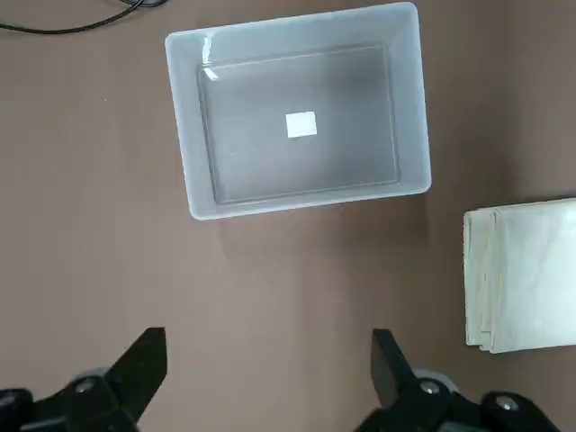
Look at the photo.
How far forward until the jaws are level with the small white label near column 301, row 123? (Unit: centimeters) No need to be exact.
Approximately 42 centimeters.

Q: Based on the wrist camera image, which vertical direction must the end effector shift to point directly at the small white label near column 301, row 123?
Up.

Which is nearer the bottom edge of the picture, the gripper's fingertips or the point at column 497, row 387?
The point at column 497, row 387.

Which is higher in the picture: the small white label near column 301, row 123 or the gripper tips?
The small white label near column 301, row 123.

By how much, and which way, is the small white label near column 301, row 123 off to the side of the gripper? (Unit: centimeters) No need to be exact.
2 centimeters right.

